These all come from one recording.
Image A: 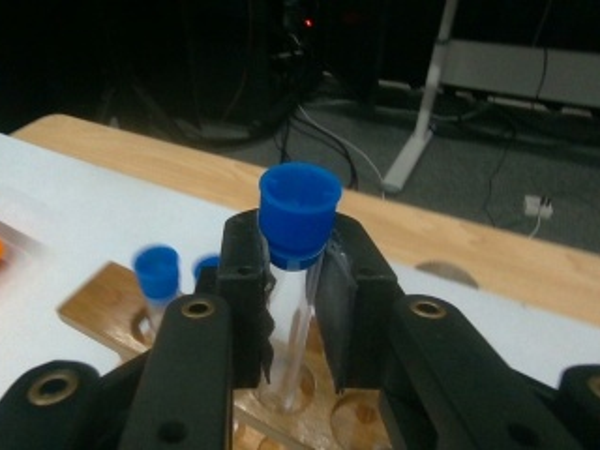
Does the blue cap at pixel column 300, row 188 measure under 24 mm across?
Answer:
yes
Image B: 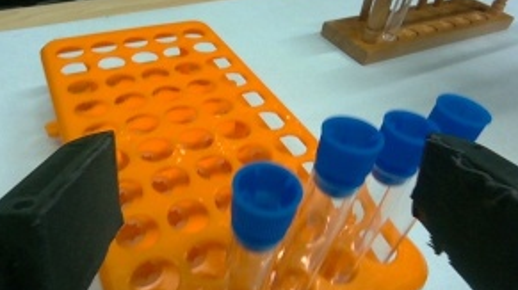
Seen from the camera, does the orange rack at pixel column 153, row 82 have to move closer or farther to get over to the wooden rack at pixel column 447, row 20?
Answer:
farther
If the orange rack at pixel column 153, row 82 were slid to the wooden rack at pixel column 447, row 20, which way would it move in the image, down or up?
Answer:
up
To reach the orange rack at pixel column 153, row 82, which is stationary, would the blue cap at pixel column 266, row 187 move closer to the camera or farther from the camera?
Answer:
farther
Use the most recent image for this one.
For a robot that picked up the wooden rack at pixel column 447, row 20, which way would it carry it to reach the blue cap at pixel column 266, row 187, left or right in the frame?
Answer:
left
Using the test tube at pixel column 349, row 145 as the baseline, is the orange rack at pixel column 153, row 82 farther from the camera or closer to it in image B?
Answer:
farther
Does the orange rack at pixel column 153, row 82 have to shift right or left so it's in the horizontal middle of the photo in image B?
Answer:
right
